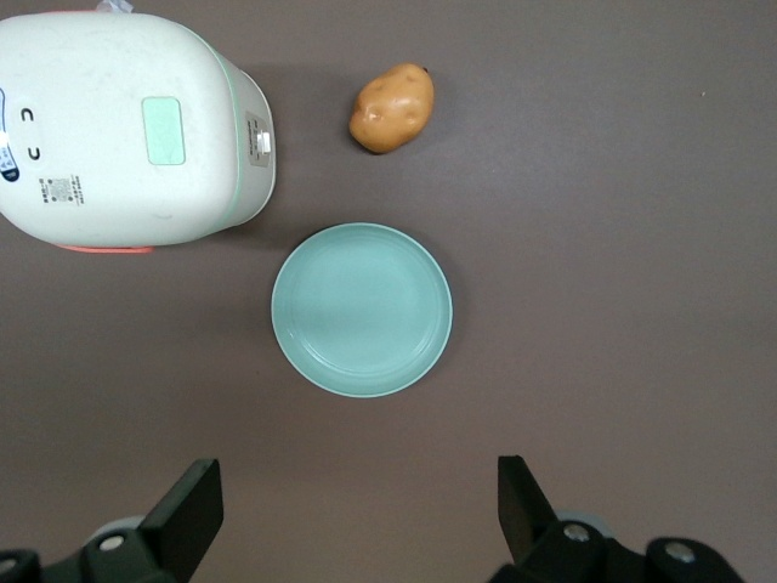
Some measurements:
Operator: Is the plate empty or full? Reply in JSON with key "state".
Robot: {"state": "empty"}
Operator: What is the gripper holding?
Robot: The gripper isn't holding anything.
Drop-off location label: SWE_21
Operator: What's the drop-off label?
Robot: The drop-off label is SWE_21.
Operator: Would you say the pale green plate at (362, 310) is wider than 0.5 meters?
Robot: No.
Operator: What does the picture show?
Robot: A potato, a pale green plate and a rounded white appliance sit on a grey-brown surface, with two black gripper fingers at the bottom edge.
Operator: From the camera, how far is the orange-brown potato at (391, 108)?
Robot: 0.433 meters.
